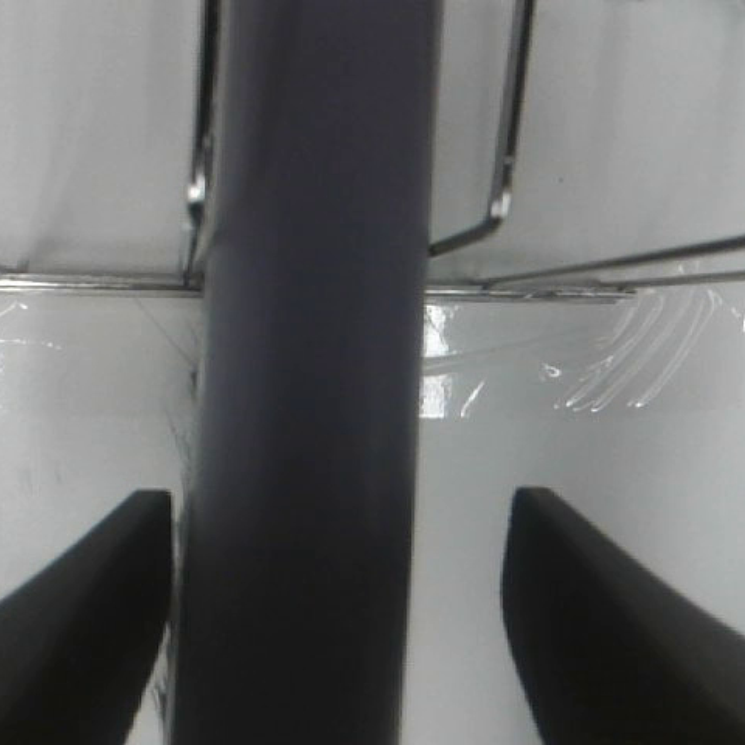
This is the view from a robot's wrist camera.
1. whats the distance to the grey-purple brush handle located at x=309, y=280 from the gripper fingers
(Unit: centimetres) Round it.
5
